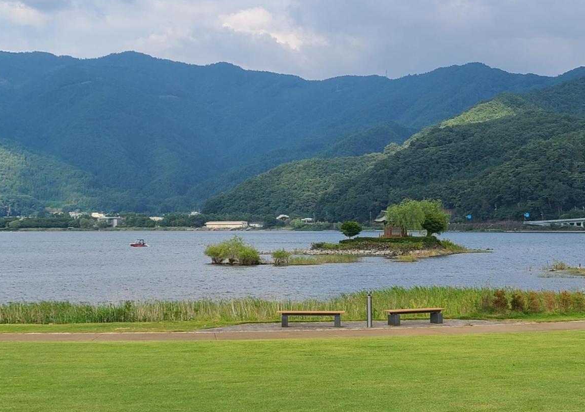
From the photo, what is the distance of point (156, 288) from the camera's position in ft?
195

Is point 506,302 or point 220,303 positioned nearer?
point 506,302

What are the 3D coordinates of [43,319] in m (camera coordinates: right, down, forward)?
(-9.22, 4.18, 27.35)

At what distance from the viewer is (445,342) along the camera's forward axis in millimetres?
16858

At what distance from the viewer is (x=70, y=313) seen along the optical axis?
27873 millimetres

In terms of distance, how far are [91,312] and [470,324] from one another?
14096 millimetres

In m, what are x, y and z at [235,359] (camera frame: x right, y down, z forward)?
(-1.14, 3.05, 14.73)

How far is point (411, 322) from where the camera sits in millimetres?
23112

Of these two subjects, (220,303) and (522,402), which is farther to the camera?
(220,303)

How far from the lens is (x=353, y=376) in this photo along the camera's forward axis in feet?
41.2

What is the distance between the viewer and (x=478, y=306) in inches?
1061

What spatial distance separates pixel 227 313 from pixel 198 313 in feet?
3.61

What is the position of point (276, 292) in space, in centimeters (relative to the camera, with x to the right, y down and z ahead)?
(-110, 608, 5172)

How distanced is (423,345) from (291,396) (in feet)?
19.9

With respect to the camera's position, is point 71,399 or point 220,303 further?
point 220,303

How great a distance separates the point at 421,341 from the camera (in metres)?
17.1

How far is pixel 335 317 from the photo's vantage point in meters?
22.1

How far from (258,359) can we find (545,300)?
15.1 meters

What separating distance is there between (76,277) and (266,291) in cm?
2889

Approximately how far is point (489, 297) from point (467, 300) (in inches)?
111

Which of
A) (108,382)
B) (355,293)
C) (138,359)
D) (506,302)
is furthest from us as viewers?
(355,293)

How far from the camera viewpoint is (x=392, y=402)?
1050 cm

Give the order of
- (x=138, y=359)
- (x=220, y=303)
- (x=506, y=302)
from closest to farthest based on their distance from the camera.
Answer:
(x=138, y=359)
(x=506, y=302)
(x=220, y=303)
